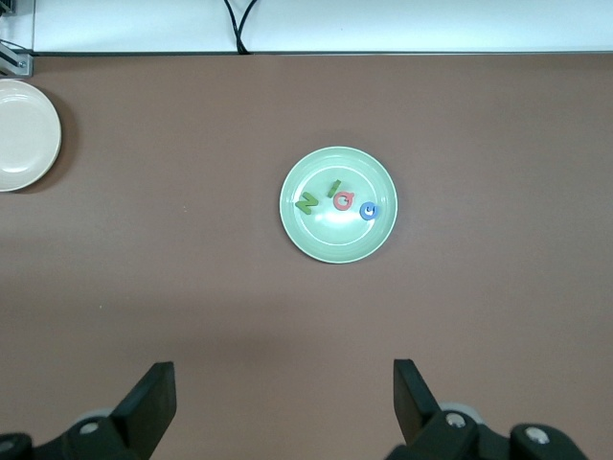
I need the width of the pale green plate at column 335, row 235. Report lengths in centimetres. Just the number.
Answer: 19.8
